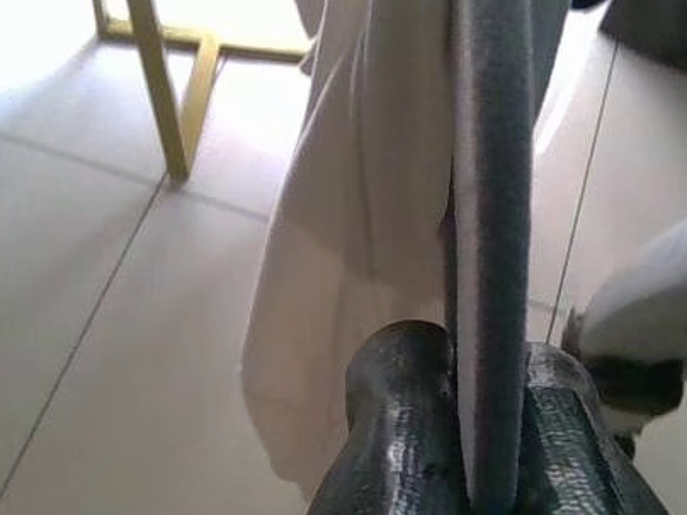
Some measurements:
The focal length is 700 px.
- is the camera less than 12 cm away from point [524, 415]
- Yes.
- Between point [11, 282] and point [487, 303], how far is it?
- 95.5 cm.
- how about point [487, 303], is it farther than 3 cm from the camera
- Yes.
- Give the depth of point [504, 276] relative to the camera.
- 6.1 cm.
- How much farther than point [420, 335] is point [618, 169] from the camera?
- 96.5 cm.
